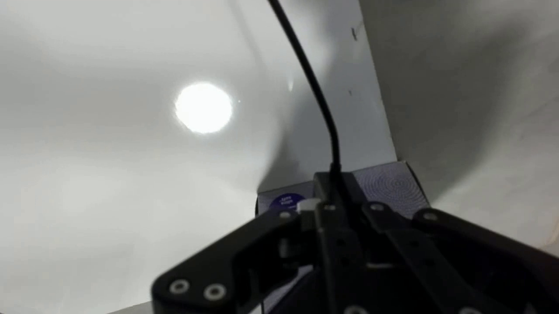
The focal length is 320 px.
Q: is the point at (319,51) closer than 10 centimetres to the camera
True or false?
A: false
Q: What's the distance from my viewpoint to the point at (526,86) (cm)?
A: 20.4
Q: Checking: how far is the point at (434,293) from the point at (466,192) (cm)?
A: 24.2
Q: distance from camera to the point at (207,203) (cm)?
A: 25.1
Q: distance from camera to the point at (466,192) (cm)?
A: 28.2
